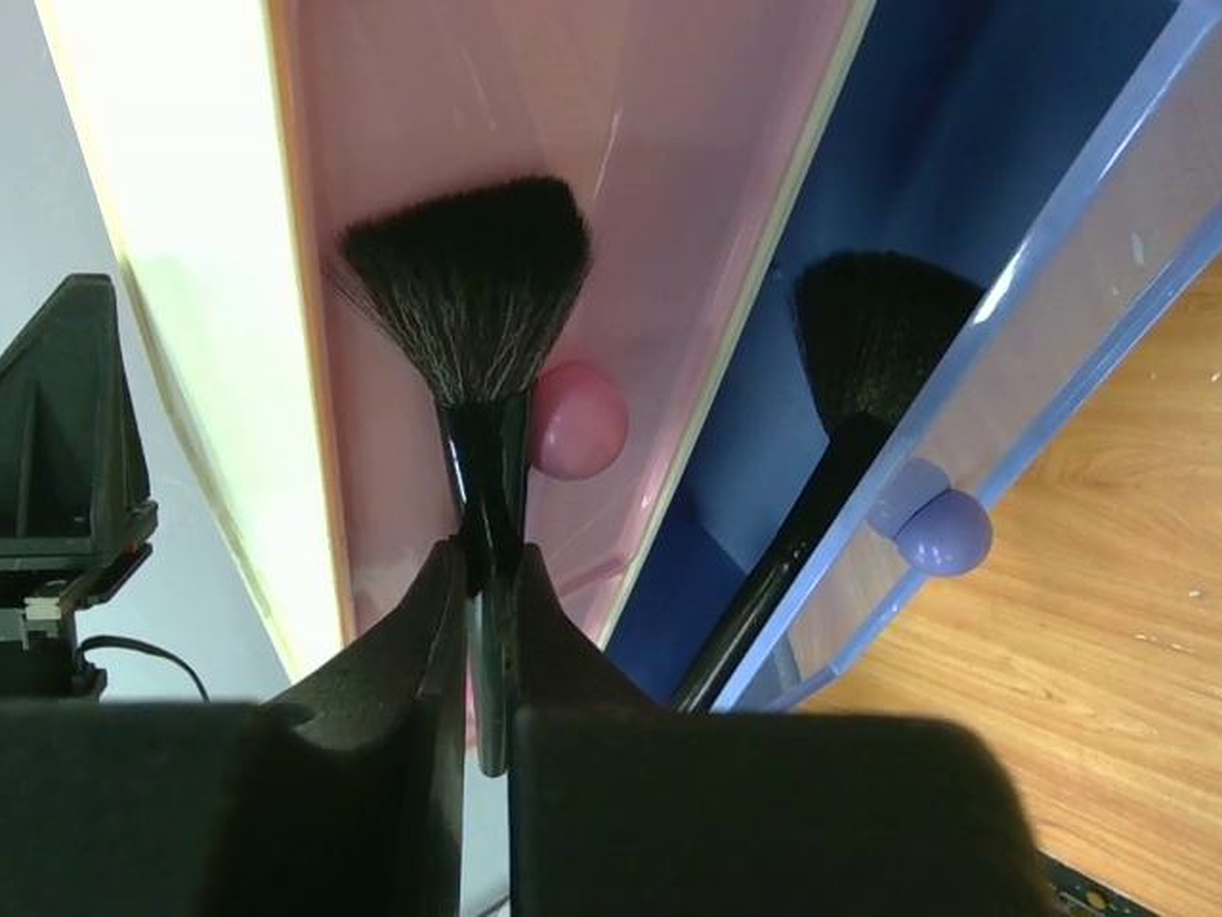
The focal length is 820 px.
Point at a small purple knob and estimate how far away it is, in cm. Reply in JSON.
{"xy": [946, 535], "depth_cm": 17.2}
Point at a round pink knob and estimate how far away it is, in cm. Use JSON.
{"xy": [581, 409], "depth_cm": 14.1}
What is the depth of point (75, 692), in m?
0.27
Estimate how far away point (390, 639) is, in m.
0.10
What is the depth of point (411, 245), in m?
0.11
